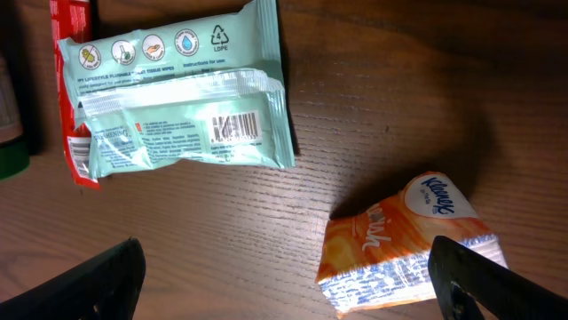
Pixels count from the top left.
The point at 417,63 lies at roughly 14 centimetres from the camera.
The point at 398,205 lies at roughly 13 centimetres from the camera.
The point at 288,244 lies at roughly 19 centimetres from the camera.
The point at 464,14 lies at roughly 13 centimetres from the camera.
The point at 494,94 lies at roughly 13 centimetres from the camera.
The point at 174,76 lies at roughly 15 centimetres from the camera.
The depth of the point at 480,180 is 14 centimetres.
